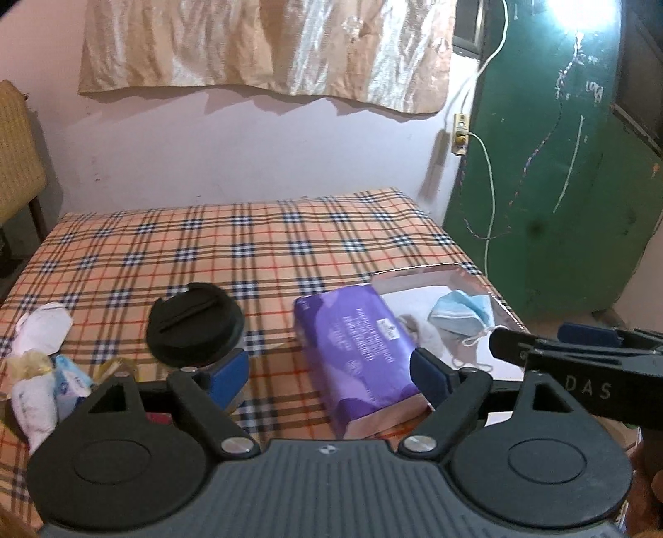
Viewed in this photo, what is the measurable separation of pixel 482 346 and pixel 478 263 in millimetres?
800

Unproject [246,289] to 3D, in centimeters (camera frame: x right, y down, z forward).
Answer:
(-12.0, 0.9, 43.2)

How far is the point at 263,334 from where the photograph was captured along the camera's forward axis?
1.229ft

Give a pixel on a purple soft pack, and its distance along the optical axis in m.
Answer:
[359,352], 0.277 m

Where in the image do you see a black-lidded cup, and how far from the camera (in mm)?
(195, 327), 217 mm

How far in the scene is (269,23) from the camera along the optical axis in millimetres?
674

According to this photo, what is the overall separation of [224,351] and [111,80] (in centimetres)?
97.8

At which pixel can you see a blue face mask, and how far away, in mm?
[460, 317], 379 mm

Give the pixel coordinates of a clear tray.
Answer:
(501,311)

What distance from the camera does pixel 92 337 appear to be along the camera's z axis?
31.9 cm

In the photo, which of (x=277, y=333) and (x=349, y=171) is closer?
(x=277, y=333)

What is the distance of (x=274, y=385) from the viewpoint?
0.32 m

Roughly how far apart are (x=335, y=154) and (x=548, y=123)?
728 mm

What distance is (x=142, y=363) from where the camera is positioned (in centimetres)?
31.1

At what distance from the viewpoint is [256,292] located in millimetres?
432

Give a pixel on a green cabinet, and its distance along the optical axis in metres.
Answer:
(551, 166), 0.678 metres

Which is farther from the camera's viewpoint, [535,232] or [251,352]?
[535,232]

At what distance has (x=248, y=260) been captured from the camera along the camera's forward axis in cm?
48.2

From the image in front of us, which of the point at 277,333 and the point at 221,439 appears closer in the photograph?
the point at 221,439

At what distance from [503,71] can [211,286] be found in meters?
1.14

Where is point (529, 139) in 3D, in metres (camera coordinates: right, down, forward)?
(0.620, -0.448, 0.743)

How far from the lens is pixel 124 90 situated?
690 mm
